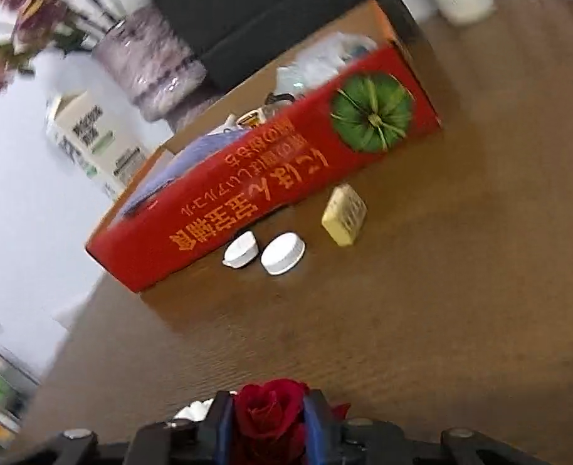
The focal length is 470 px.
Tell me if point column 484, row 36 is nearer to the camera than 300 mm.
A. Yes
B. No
B.

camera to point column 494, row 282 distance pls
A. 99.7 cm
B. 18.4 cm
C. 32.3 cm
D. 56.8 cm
B.

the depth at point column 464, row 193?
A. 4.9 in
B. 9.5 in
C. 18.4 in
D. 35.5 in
B.

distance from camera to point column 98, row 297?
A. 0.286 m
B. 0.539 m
B.

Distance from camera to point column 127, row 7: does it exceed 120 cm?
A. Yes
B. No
B.

